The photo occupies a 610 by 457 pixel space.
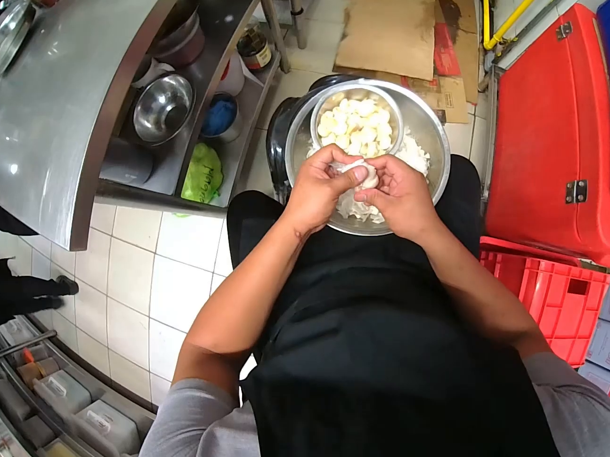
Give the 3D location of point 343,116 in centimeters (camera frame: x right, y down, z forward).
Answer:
(7.1, -22.0, 53.6)

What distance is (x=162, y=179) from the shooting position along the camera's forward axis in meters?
0.598

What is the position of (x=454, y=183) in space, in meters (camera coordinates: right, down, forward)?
(0.311, -0.095, 0.547)

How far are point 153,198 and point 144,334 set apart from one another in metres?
0.942

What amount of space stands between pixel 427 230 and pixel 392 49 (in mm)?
1048

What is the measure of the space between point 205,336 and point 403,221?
0.322 metres

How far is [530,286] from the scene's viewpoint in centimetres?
54.6

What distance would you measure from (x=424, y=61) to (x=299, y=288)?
3.715 ft

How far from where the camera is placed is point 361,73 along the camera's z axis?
109.7 cm

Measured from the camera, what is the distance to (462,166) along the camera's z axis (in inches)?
22.41

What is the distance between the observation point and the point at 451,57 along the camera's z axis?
1.020 m

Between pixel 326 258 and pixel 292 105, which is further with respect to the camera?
pixel 292 105

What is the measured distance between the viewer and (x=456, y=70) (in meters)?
1.016

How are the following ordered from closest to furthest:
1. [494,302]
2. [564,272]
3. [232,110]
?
1. [494,302]
2. [564,272]
3. [232,110]

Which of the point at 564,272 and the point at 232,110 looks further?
the point at 232,110

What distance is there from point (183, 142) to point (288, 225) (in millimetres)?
378

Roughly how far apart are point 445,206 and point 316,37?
1043 millimetres

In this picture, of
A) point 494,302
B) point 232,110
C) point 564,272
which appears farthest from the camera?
point 232,110

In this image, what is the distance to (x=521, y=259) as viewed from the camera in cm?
60.2

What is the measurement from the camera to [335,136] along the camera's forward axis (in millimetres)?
532

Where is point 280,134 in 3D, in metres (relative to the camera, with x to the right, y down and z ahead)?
(-0.057, -0.198, 0.595)

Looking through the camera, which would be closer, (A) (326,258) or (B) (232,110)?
(A) (326,258)

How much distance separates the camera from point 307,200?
39.6cm
